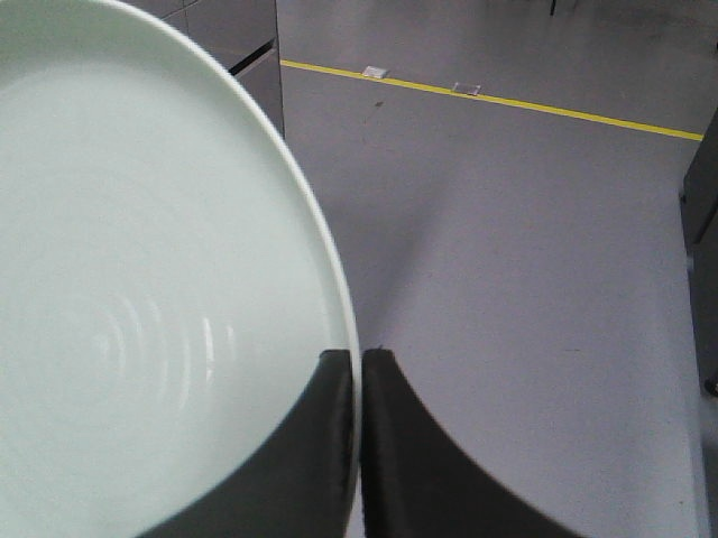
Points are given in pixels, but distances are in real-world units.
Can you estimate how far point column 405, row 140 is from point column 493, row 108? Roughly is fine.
0.5m.
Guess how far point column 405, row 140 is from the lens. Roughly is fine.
2.2m.
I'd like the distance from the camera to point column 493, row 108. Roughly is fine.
2.4m.
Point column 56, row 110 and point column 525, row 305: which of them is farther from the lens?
Point column 525, row 305.
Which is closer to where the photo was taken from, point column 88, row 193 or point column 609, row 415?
Point column 88, row 193.
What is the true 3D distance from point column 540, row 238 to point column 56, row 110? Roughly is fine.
1.7m.
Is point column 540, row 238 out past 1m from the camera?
Yes.
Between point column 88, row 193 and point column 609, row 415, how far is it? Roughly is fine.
1.3m.
